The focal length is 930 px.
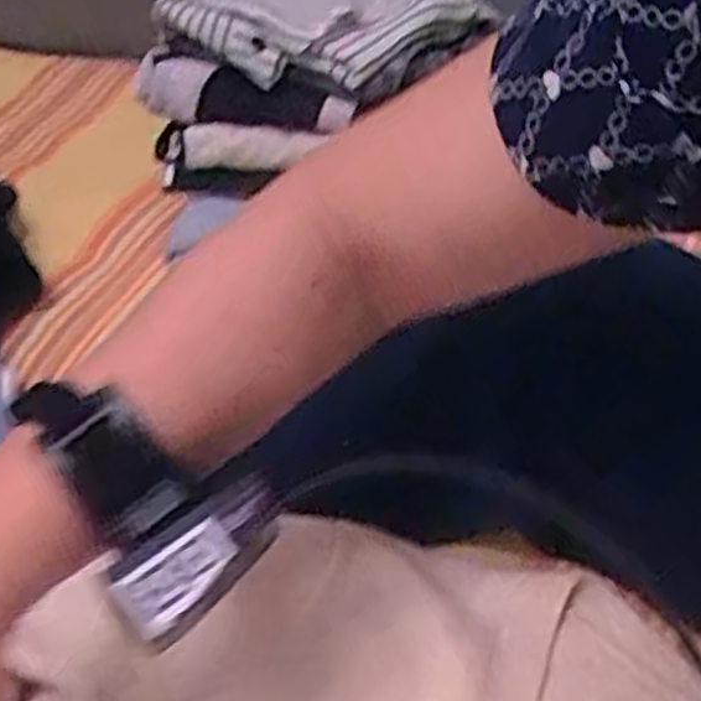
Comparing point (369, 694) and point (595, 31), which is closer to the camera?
point (595, 31)

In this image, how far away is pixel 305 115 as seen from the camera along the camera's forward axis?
2.272 feet

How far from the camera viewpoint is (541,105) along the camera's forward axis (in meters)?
0.278

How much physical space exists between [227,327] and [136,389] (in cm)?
4.0

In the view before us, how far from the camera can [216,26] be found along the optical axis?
70.6cm

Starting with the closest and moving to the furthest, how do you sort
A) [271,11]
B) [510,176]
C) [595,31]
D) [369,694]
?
[595,31], [510,176], [369,694], [271,11]

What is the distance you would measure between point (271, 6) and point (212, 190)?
0.145 metres

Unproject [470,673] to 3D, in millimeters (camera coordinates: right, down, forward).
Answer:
(60, 161, 457)

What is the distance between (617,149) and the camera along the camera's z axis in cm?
26.9

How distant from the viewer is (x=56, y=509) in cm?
32.7

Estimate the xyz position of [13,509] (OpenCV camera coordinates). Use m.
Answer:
(-0.118, 0.056, 0.323)

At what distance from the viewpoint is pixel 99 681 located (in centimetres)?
46.4

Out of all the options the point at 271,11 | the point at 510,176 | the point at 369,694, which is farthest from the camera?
the point at 271,11

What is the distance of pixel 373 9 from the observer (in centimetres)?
68.6

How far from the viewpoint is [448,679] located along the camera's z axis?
1.492ft

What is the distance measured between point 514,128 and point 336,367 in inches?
5.22

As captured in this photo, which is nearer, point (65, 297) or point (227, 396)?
point (227, 396)

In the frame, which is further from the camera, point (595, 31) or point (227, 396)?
point (227, 396)

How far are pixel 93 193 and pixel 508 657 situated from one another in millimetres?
662

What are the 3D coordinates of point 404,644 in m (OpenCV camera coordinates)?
(0.028, 0.150, 0.468)

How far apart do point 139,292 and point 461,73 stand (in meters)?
0.469

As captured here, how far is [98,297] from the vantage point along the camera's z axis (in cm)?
74.3

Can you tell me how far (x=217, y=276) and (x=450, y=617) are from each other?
9.06 inches
